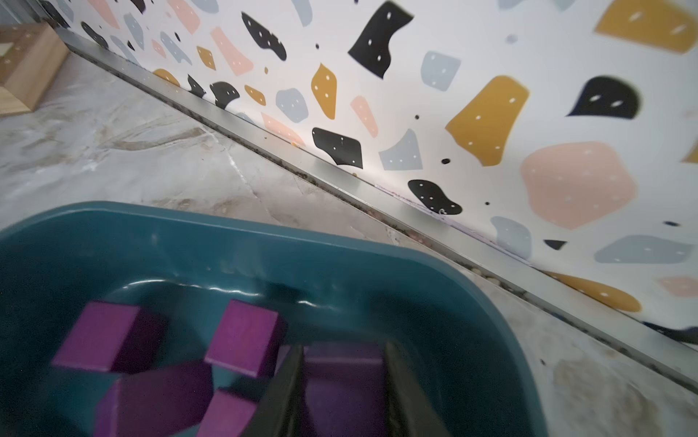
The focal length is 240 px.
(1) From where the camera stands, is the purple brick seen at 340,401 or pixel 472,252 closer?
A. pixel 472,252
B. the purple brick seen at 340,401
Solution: B
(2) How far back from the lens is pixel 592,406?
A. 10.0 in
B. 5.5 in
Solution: B
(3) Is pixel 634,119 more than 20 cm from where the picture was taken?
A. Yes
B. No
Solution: B
